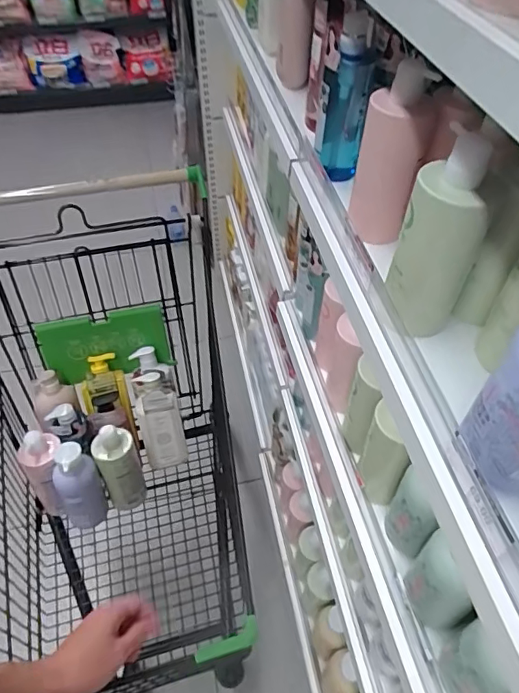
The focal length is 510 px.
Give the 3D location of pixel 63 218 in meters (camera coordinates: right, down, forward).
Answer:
(-0.360, -0.235, 0.935)

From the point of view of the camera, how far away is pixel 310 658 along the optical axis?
3.875 ft

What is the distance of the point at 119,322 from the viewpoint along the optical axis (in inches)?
41.55

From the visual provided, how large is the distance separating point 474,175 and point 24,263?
0.812 meters

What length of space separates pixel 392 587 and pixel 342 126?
2.069 ft

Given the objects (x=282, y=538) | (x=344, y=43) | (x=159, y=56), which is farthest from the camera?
(x=159, y=56)

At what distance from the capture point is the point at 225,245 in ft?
6.378

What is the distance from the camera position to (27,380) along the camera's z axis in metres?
1.062

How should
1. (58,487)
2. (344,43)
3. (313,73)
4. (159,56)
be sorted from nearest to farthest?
(344,43) → (313,73) → (58,487) → (159,56)

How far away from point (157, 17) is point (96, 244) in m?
2.032

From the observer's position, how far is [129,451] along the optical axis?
100.5 cm

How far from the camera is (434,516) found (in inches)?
23.58

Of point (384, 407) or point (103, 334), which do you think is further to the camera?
point (103, 334)

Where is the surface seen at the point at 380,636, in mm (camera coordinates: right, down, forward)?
(200, 478, 850)

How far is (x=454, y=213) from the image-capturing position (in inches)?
18.02

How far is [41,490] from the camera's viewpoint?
1053 millimetres

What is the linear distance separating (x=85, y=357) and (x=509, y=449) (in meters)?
0.877

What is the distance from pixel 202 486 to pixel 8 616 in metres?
0.408

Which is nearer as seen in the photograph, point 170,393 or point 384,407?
point 384,407

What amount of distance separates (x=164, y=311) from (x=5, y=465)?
41.3 centimetres

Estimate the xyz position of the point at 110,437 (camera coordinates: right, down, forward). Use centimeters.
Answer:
(-28.0, 17.0, 97.0)

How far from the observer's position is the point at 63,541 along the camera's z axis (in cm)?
101.6
